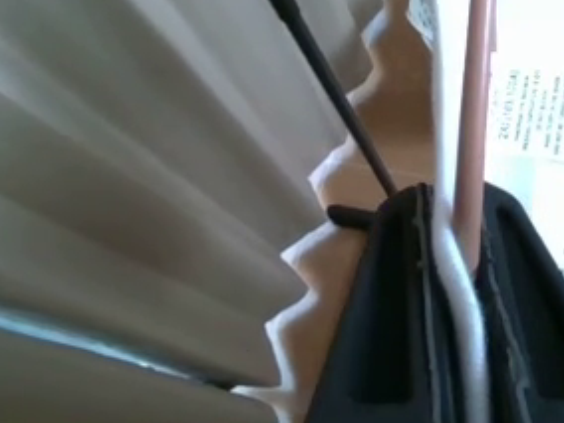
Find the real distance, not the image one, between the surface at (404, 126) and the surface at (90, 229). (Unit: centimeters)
79.6

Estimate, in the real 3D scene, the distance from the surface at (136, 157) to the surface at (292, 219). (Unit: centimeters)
47.9

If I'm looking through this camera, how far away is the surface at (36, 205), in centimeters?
87.0

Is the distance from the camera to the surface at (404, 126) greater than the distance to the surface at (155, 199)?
yes

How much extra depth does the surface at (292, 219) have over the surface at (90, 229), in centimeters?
45.6

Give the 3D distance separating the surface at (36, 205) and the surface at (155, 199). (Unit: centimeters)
17.2

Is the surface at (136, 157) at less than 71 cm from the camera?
no

